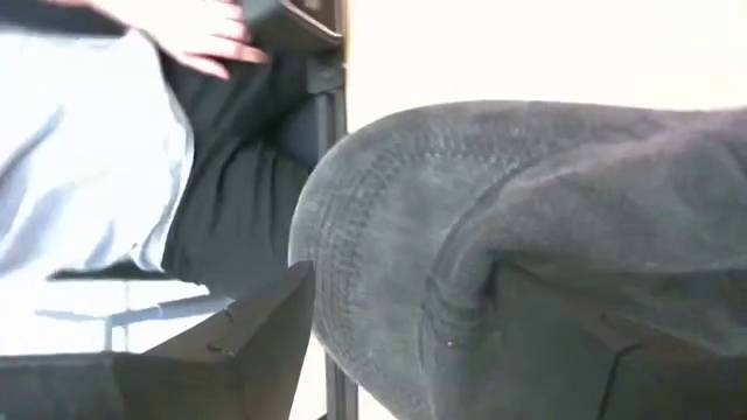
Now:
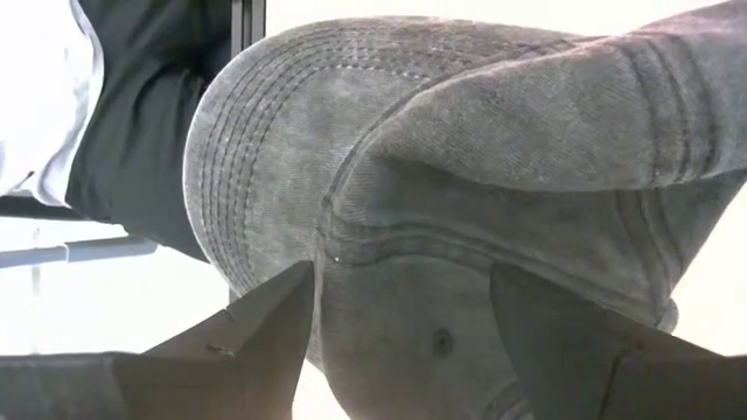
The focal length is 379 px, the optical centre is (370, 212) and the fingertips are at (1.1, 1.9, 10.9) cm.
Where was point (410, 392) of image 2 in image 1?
out of view
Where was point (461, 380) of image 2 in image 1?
out of view
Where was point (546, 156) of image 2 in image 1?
[653, 243]
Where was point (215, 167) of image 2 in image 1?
[319, 248]
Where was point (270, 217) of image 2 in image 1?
[373, 295]
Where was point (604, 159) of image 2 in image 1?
[715, 243]
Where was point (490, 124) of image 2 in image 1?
[592, 217]
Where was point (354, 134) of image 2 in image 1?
[449, 219]
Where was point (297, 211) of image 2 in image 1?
[400, 290]
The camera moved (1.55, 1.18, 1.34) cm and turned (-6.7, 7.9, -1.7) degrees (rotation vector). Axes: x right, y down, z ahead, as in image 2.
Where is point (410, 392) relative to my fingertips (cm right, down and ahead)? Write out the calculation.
Match in image 1: out of view, so can't triangulate
Depth by eye ≈ 11.8 cm
Right of the camera = (x − centre x) × depth / focal length = (410 − 370) × 11.8 / 379 = 1.2 cm
Down from the camera = (y − centre y) × depth / focal length = (392 − 212) × 11.8 / 379 = 5.6 cm
Offset = (right, down, depth) − fingertips = (1.2, 5.6, 11.8) − (1.1, 1.9, 10.9) = (0.1, 3.7, 0.9) cm
Would closing now pinch that exact spot? no
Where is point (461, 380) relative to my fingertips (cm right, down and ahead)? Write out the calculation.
Match in image 1: out of view, so can't triangulate
Depth by eye ≈ 11.6 cm
Right of the camera = (x − centre x) × depth / focal length = (461 − 370) × 11.6 / 379 = 2.8 cm
Down from the camera = (y − centre y) × depth / focal length = (380 − 212) × 11.6 / 379 = 5.1 cm
Offset = (right, down, depth) − fingertips = (2.8, 5.1, 11.6) − (1.1, 1.9, 10.9) = (1.7, 3.2, 0.7) cm
Would closing now pinch that exact spot? no
